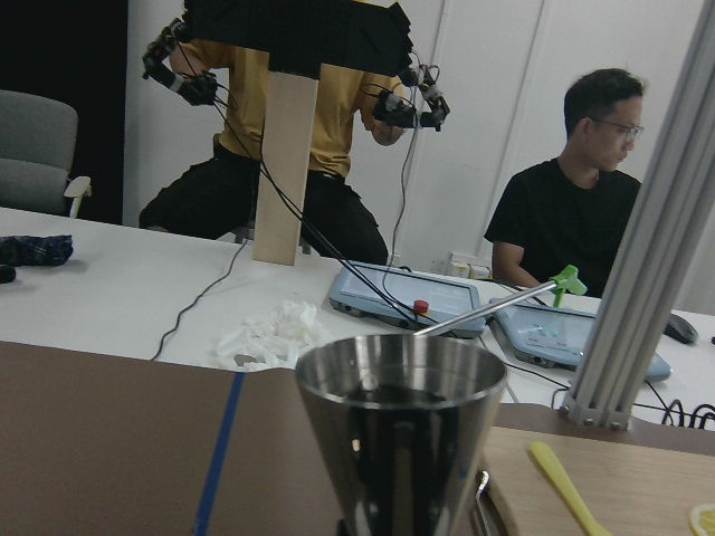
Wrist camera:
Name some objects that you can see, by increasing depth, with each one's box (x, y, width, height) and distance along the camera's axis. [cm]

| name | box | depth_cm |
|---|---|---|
| metal spoon | [473, 470, 17, 66] | 44.2 |
| wooden cutting board | [485, 427, 230, 109] | 48.5 |
| yellow plastic utensil | [530, 441, 81, 95] | 52.2 |
| aluminum profile post | [562, 2, 153, 427] | 52.7 |
| black folded umbrella | [0, 236, 74, 31] | 89.4 |
| blue gray electronic scale | [489, 304, 182, 77] | 96.1 |
| blue gray electronic scale | [328, 262, 158, 76] | 104.8 |

